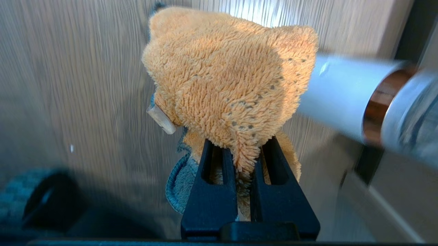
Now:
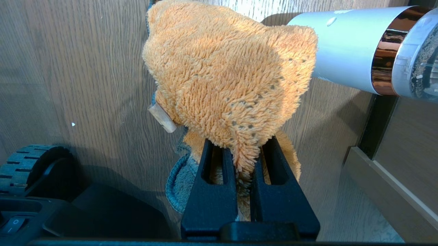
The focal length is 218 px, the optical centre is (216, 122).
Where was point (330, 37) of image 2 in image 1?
[323, 84]
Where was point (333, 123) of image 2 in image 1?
[330, 148]
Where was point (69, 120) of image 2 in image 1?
[68, 145]
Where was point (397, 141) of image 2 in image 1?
[392, 170]
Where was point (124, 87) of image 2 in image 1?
[123, 114]
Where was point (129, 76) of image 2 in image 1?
[128, 103]
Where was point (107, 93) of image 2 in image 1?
[106, 119]
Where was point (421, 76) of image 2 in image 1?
[409, 136]
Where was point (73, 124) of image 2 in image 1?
[72, 148]
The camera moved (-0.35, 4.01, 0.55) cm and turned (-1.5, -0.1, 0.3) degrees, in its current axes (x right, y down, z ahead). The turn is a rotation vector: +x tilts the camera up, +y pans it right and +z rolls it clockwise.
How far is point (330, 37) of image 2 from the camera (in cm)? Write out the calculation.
In image 1: (323, 84)
Lens distortion: small
With the camera's turn undone = (323, 84) rotated by (1.5, 0.1, -0.3) degrees = (324, 77)
Parallax in y = 77 - 37 = 40 px
Pixels from centre = 77 - 122 = -45 px
Depth = (focal length * move down - pixels from centre * move ahead) / parallax = (218 * 4.01 - (-45) * 0.55) / 40 = (874.18 - (-24.75)) / 40 = 898.93 / 40 = 22.5 cm
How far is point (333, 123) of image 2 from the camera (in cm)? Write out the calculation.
In image 1: (330, 148)
Lens distortion: small
With the camera's turn undone = (330, 148) rotated by (1.5, 0.1, -0.3) degrees = (330, 142)
Parallax in y = 142 - 123 = 19 px
Pixels from centre = 142 - 122 = 20 px
Depth = (focal length * move down - pixels from centre * move ahead) / parallax = (218 * 4.01 - 20 * 0.55) / 19 = (874.18 - 11) / 19 = 863.18 / 19 = 45.4 cm
